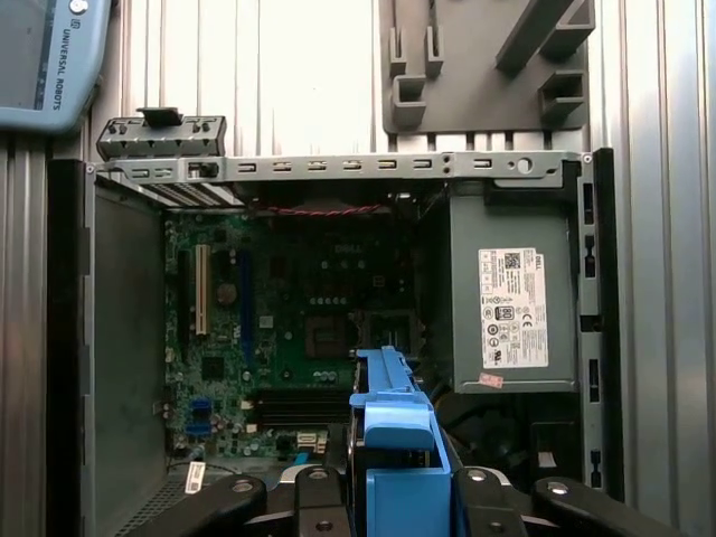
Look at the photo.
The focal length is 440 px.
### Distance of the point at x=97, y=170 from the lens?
The depth is 28.6 cm.

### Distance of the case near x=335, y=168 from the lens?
The depth is 27.6 cm.

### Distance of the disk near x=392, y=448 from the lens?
The depth is 11.4 cm.

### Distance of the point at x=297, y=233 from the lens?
The depth is 43.0 cm.

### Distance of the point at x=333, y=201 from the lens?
The depth is 29.0 cm.

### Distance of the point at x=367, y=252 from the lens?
The depth is 42.7 cm.

